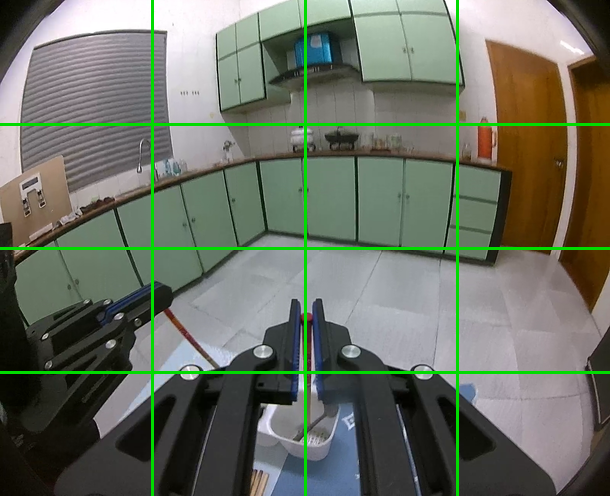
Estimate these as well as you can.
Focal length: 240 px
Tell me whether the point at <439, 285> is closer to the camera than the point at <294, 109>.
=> Yes
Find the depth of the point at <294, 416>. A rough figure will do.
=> 24 cm
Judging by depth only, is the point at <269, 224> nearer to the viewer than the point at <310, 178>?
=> No
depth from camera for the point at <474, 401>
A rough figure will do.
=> 62 cm
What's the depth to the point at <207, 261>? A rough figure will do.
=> 169 cm
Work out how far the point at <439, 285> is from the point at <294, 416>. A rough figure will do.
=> 143 cm
